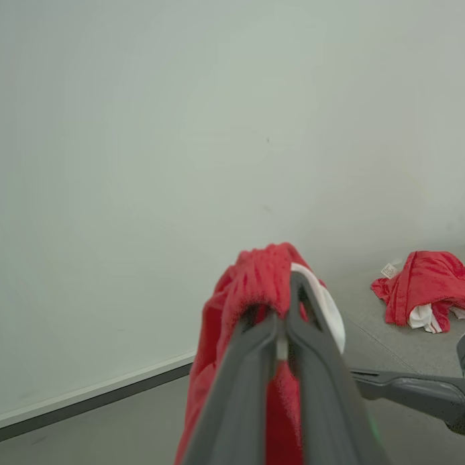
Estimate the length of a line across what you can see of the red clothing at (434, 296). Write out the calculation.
Actual size ≈ 14.9 cm
Edges: (417, 252), (448, 329)
Size in pixels = √((448 - 417)² + (329 - 252)²) = 83 px
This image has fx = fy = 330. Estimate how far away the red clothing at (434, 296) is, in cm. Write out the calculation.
Distance = focal length · actual size / size in pixels = 330 · 14.9 / 83 = 59.2 cm
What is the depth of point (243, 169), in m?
0.708
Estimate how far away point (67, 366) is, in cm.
67.3
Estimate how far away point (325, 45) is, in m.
0.688
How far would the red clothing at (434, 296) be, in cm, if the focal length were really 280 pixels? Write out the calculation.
Distance = focal length · actual size / size in pixels = 280 · 14.9 / 83 = 50.3 cm
